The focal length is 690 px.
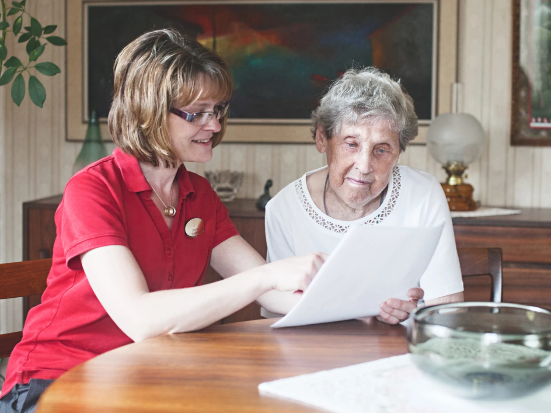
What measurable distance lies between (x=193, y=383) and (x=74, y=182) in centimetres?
62

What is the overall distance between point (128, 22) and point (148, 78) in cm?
214

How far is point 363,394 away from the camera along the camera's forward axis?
3.19 feet

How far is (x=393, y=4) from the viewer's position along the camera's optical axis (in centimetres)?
336

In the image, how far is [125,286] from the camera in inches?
51.0

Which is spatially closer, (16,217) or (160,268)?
(160,268)

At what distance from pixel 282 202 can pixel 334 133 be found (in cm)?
26

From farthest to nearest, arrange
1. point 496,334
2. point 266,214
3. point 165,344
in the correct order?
point 266,214 > point 165,344 > point 496,334

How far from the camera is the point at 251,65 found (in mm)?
3474

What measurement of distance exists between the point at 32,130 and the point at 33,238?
79 cm

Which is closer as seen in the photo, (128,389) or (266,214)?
(128,389)

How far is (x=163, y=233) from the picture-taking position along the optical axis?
1572 millimetres

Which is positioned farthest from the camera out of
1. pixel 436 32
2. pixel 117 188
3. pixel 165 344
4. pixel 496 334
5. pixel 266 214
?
pixel 436 32

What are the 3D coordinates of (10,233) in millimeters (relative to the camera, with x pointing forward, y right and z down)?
(3681, -1423, 143)

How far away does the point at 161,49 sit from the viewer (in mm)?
1564

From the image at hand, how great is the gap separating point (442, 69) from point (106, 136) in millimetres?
1746

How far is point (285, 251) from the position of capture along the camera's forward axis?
2.04 metres

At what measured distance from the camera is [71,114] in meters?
3.61

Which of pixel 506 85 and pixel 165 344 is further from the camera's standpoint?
pixel 506 85

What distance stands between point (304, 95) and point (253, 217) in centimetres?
80

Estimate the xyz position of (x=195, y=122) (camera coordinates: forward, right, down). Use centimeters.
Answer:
(161, -19, -20)

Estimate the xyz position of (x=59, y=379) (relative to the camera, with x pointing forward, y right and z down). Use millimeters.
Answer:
(1040, -327, 263)

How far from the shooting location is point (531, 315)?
104 cm
